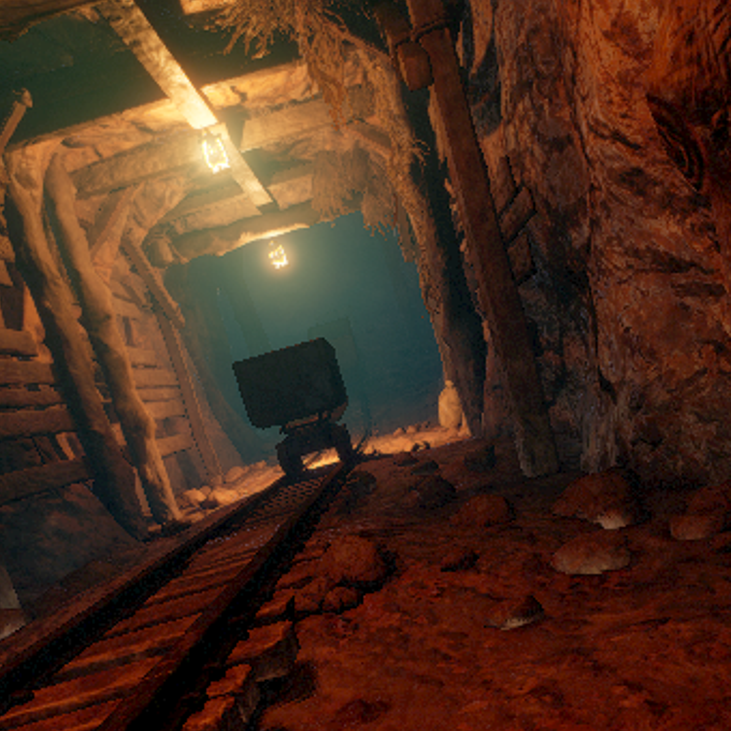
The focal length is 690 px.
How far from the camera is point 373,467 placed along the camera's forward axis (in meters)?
7.03

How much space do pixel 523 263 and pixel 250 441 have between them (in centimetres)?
1086

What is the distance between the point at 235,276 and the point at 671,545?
16.1 m

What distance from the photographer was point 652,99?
1312mm

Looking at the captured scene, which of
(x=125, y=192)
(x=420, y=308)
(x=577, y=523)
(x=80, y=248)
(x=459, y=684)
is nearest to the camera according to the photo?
(x=459, y=684)

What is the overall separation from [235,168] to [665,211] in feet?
23.6

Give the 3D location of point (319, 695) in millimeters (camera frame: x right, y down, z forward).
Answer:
(-140, 995, 1938)

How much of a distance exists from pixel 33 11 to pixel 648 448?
4566mm

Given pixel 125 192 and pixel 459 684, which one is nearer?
pixel 459 684

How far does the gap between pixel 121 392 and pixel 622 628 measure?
7874 mm

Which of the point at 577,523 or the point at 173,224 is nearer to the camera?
the point at 577,523

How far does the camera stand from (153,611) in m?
2.87

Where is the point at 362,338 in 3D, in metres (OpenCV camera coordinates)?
(-0.03, -0.61, 20.45)

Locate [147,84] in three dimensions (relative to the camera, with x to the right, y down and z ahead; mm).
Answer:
(-2064, -2595, 7442)

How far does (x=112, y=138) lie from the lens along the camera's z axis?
361 inches

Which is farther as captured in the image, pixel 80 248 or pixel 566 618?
pixel 80 248

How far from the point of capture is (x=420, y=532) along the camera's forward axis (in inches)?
134

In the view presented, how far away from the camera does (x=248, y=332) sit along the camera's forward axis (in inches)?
708

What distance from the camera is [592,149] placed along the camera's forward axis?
3642mm

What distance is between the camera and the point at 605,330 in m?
4.05

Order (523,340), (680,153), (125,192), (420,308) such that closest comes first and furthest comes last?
1. (680,153)
2. (523,340)
3. (125,192)
4. (420,308)

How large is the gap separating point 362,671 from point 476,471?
391 centimetres

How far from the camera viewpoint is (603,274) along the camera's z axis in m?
3.99
